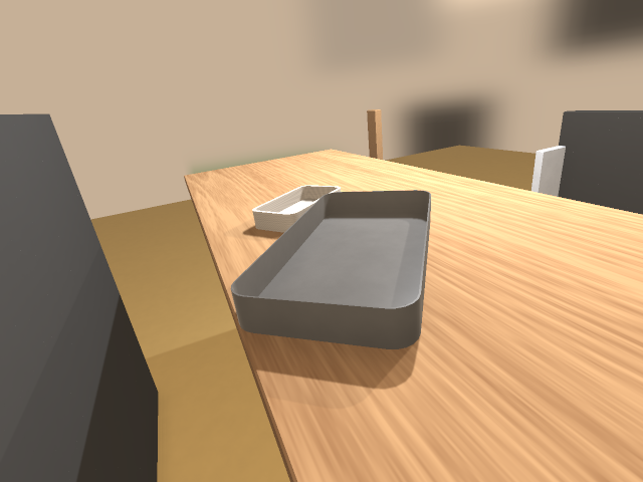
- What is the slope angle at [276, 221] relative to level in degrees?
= 90
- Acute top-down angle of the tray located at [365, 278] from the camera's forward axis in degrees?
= 20
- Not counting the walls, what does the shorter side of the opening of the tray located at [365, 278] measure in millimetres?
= 186
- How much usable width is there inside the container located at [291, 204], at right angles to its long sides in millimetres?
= 88
